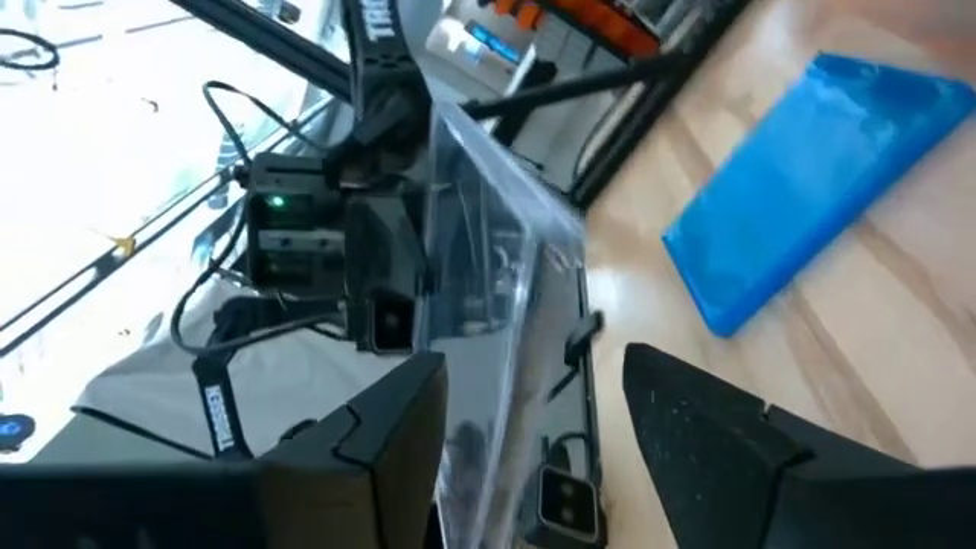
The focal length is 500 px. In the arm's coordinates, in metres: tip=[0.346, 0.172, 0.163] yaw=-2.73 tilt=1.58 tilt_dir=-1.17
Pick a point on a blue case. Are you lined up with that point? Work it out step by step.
Blue case: at (865, 113)
Going straight down, the gripper lands: below the image
Offset right in the image ≈ 0.141 m
Offset up in the image ≈ 0.203 m
Image right, in the arm's axes = (cos(yaw), sin(yaw)) = (cos(-2.73), sin(-2.73)) = (-0.916, -0.400)
Image up, in the arm's axes = (-sin(yaw), cos(yaw)) = (0.400, -0.916)
Move = offset right · image right + offset up · image up = 0.141 · (-0.916, -0.400) + 0.203 · (0.400, -0.916) = (-0.048, -0.242) m
Target = tip + move = (0.346, 0.172) + (-0.048, -0.242) = (0.298, -0.070) m
Length of the move = √((-0.048)² + (-0.242)²) = 0.247 m
Lined up (within 0.02 m)? 0.247 ≥ 0.02, so no
